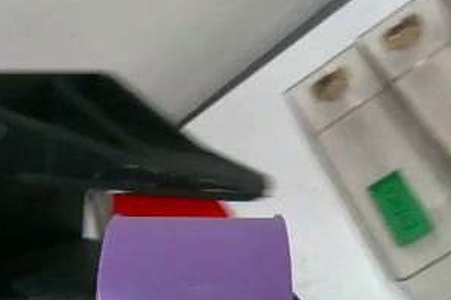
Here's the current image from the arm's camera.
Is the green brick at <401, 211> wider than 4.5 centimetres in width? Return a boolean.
false
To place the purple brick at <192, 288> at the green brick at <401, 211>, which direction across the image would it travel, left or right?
right
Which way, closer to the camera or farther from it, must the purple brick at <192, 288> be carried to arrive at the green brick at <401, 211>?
farther
